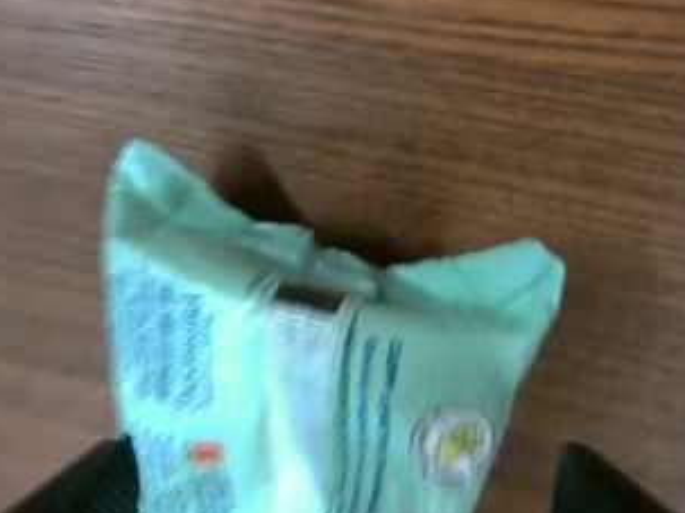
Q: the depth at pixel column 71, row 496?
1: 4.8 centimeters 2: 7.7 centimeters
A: 2
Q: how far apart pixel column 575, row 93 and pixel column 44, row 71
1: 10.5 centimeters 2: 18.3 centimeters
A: 1
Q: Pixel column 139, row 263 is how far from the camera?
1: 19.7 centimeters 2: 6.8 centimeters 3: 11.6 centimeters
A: 3
